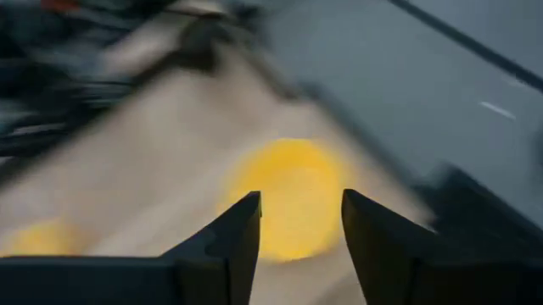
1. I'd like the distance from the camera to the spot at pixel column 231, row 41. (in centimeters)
61.4 cm
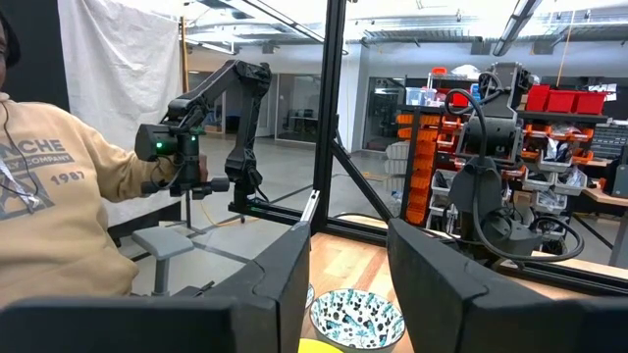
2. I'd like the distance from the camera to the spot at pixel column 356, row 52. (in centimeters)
519.7 cm
